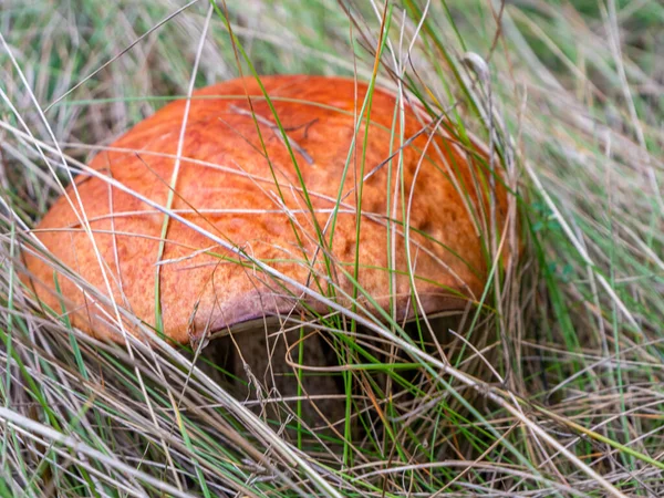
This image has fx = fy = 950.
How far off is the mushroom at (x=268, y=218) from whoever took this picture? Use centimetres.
26.8

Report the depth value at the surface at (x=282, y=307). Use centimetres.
25.9

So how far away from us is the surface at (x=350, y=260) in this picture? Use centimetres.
26.6

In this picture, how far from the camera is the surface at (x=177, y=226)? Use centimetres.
27.0

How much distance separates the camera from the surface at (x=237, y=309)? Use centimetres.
25.6

